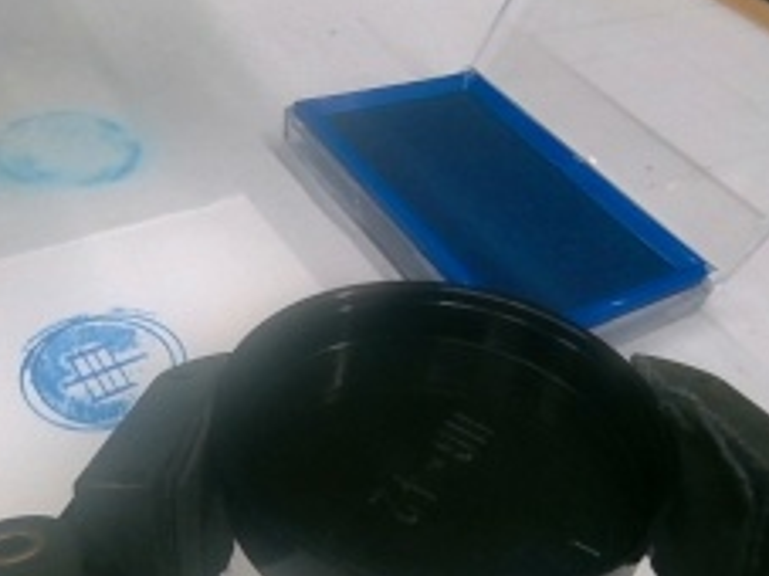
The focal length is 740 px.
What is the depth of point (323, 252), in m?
0.239
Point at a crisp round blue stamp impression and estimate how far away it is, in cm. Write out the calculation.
Pixel: (96, 357)
Endpoints: (38, 415), (141, 317)
Size in pixels = sqrt((141 - 38)**2 + (415 - 317)**2) = 142 px
Real size ~ 4.0 cm
Distance = focal length * real size / size in pixels = 740 * 4.0 / 142 = 20.8 cm
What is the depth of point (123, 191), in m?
0.245
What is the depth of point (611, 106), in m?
0.264
